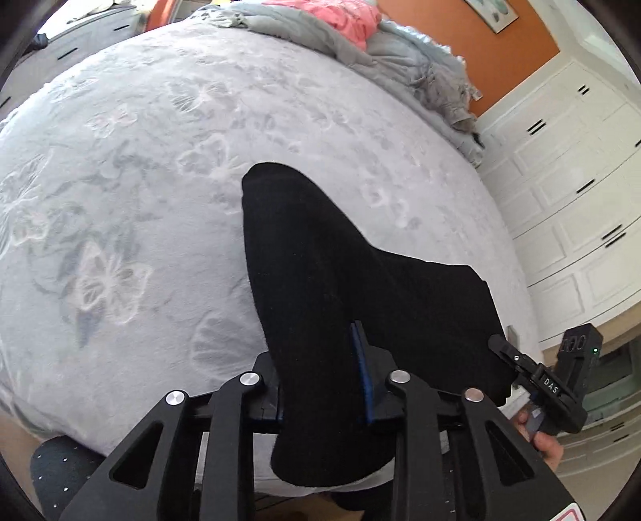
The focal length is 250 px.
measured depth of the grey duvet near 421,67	1029 mm
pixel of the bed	140,168
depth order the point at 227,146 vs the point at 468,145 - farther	the point at 468,145
